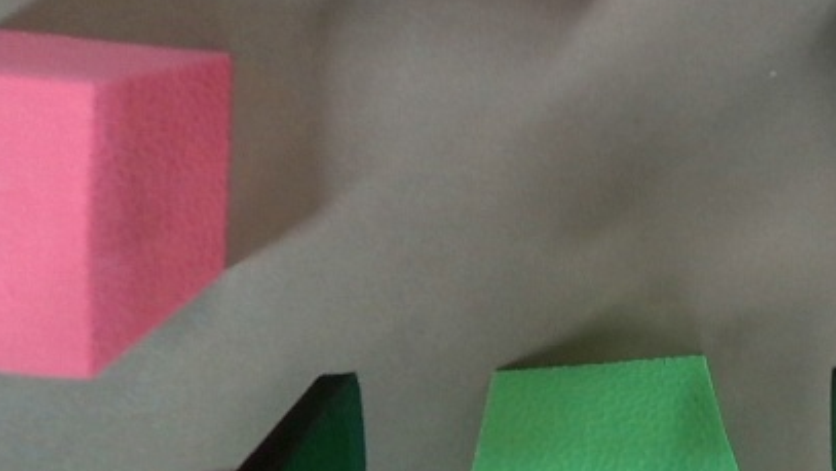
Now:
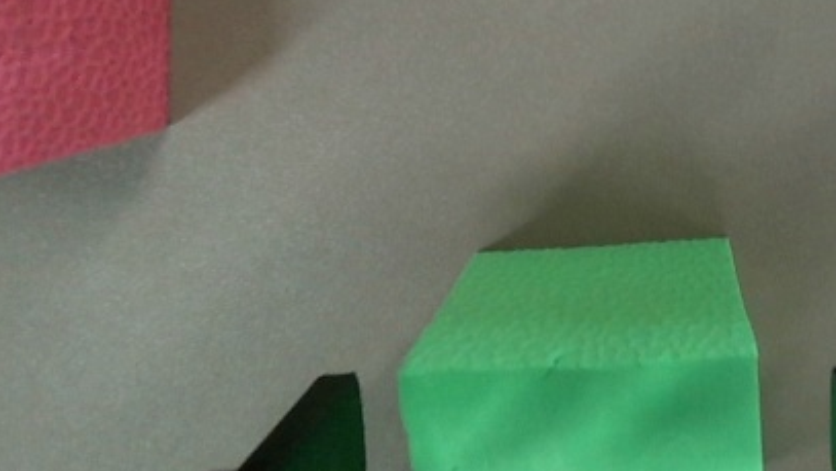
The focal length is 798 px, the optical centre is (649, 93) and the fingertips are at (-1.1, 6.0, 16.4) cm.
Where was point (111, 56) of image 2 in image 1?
[191, 228]
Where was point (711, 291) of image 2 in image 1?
[698, 418]
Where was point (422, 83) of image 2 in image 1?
[449, 233]
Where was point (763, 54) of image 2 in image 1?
[735, 208]
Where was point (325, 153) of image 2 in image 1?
[364, 291]
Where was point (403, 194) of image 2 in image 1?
[432, 324]
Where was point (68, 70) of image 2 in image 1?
[164, 251]
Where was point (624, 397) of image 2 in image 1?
out of view
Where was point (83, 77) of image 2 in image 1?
[173, 252]
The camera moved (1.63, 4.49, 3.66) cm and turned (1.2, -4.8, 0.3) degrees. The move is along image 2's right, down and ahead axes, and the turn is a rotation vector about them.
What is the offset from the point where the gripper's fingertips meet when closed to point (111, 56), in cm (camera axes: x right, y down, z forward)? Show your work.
In image 1: (191, 228)
Lens distortion: small
Without the rotation = (191, 228) rotated by (-1.2, 4.8, -0.3) degrees = (275, 241)
Parallax in y = 241 - 56 = 185 px
Pixels from centre = 241 - 93 = 148 px
Depth = (focal length · move down - pixels from centre · move ahead) / parallax = (798 · 4.49 - 148 · 3.66) / 185 = (3583.02 - 541.68) / 185 = 3041.34 / 185 = 16.4 cm
Right of the camera = (x - centre x) · depth / focal length = (111 - 649) · 16.4 / 798 = -11.1 cm
Down from the camera = (y - centre y) · depth / focal length = (56 - 93) · 16.4 / 798 = -0.8 cm
Offset = (right, down, depth) - fingertips = (-11.1, -0.8, 16.4) - (-1.1, 6.0, 16.4) = (-10.0, -6.8, 0.0) cm
Between the fingers? no
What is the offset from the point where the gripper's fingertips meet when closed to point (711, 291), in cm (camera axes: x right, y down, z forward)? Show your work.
In image 1: (698, 418)
Lens distortion: small
Without the rotation = (698, 418) rotated by (-1.2, 4.8, -0.3) degrees = (768, 440)
Parallax in y = 440 - 291 = 149 px
Pixels from centre = 440 - 93 = 347 px
Depth = (focal length · move down - pixels from centre · move ahead) / parallax = (798 · 4.49 - 347 · 3.66) / 149 = (3583.02 - 1270.02) / 149 = 2313 / 149 = 15.5 cm
Right of the camera = (x - centre x) · depth / focal length = (711 - 649) · 15.5 / 798 = 1.2 cm
Down from the camera = (y - centre y) · depth / focal length = (291 - 93) · 15.5 / 798 = 3.8 cm
Offset = (right, down, depth) - fingertips = (1.2, 3.8, 15.5) - (-1.1, 6.0, 16.4) = (2.3, -2.2, -0.9) cm
Between the fingers? no
